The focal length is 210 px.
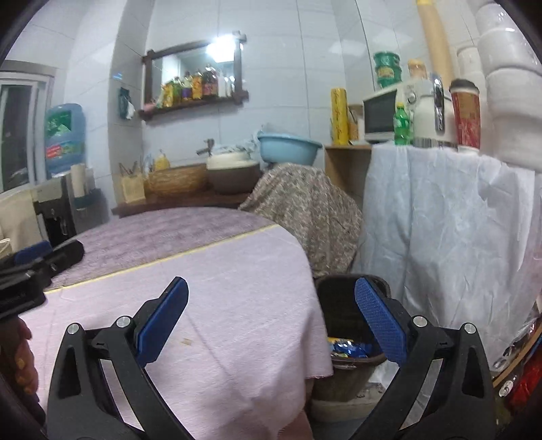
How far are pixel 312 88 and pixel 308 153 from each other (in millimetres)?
588

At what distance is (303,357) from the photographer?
19.5 cm

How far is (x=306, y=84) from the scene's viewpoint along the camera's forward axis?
1.17 meters

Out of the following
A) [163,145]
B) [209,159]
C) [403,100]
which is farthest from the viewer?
[163,145]

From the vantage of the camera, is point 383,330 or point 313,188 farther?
point 313,188

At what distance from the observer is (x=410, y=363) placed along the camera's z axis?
0.139ft

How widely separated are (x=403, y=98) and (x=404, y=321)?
2.641ft

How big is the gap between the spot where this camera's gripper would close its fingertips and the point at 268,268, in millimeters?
219

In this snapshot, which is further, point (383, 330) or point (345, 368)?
point (345, 368)

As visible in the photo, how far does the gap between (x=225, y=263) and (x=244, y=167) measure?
0.59m

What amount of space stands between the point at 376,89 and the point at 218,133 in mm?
987

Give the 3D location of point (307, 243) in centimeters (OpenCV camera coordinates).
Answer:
(16.5, 11.6, 96.4)

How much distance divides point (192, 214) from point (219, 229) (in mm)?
179

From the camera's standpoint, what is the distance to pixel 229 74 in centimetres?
111.1

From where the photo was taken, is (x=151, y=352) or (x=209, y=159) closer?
(x=151, y=352)

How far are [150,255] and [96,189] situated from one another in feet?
2.87

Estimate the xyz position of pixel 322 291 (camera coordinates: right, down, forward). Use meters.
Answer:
(0.148, 0.213, 0.572)

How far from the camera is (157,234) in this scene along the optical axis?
491 millimetres

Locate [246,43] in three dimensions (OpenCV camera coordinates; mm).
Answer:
(-174, -1193, 1034)

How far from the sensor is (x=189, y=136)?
1.22 metres

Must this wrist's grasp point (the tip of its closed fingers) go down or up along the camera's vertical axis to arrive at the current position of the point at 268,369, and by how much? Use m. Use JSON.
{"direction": "down", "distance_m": 0.110}

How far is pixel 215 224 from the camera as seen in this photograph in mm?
542

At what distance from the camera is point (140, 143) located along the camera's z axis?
1178 millimetres

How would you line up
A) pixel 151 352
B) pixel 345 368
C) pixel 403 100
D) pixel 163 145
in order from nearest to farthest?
pixel 151 352 < pixel 345 368 < pixel 403 100 < pixel 163 145

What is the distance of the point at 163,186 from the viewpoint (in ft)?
3.00

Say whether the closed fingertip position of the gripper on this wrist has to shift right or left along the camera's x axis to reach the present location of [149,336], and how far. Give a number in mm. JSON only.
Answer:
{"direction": "left", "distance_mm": 49}

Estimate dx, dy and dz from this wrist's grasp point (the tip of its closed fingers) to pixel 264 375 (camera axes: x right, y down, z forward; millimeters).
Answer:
(-8, 112, 28)
